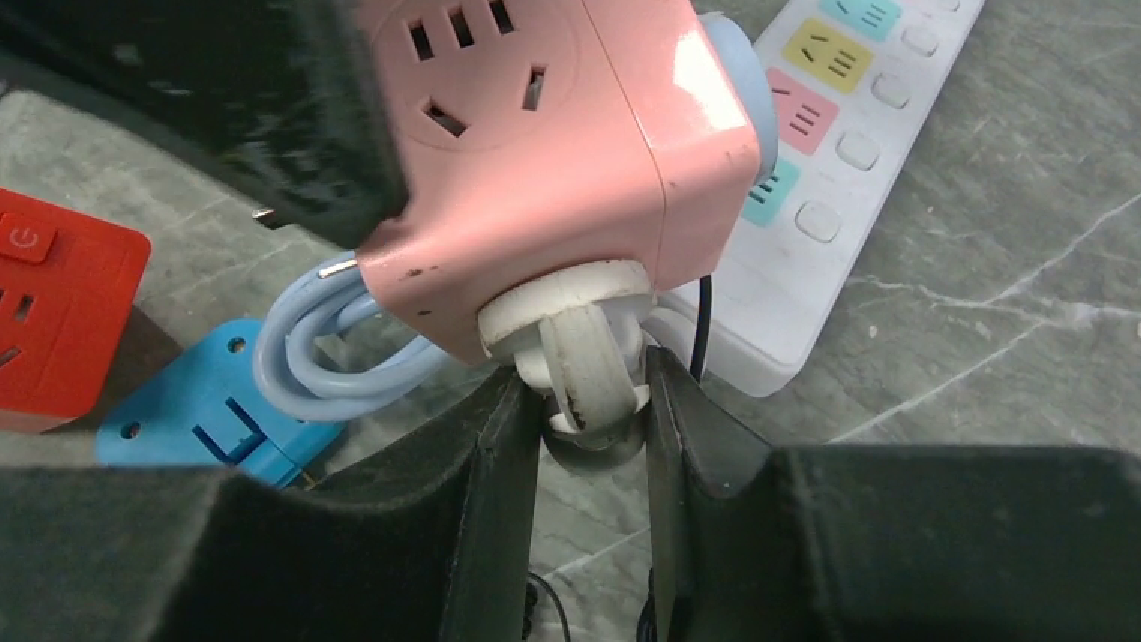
> Someone wants to drag the socket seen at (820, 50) to the plug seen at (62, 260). Do they drag it right or left in the picture?
Left
> I need to know whether the socket is too wide for fingers that open to 7 cm. Is it? Return a boolean.
False
> Which way does the plug need to move relative to the camera to reach the socket, farther or closer?
Farther
> Going by the picture alone, is the socket up or down from the plug? One word.
Up
